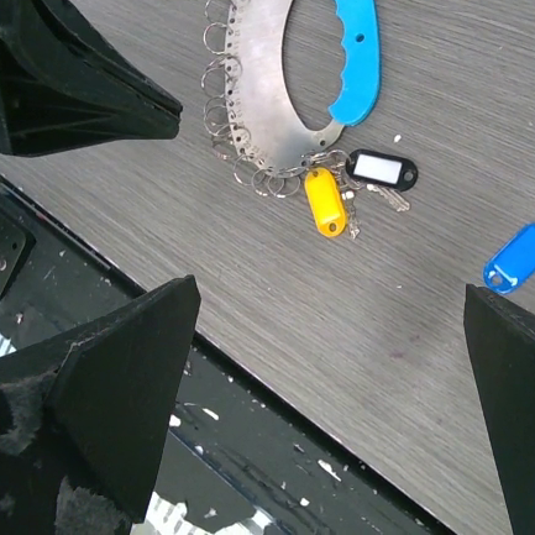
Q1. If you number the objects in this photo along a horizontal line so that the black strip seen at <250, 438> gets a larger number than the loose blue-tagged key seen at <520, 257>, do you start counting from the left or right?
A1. right

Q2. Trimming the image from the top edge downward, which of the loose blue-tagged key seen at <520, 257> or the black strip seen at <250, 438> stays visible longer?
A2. the black strip

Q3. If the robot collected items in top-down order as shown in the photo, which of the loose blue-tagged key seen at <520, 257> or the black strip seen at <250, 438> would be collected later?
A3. the black strip

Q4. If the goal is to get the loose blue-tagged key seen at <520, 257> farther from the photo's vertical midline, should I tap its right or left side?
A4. left

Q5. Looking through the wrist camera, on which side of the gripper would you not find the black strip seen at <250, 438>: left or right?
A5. right

